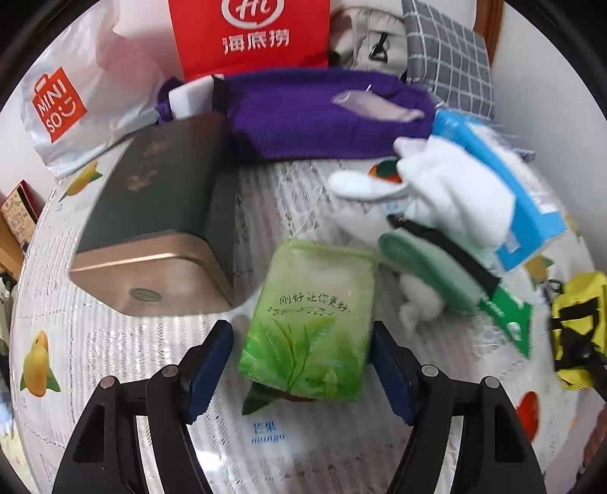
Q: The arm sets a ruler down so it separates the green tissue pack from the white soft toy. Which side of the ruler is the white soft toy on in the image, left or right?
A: right
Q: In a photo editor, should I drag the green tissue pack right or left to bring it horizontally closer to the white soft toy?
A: right
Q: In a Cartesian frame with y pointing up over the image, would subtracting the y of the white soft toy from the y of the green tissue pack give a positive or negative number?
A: negative
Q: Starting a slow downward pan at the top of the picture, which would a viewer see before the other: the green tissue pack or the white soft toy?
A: the white soft toy
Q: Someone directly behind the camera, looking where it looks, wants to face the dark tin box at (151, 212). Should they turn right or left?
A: left
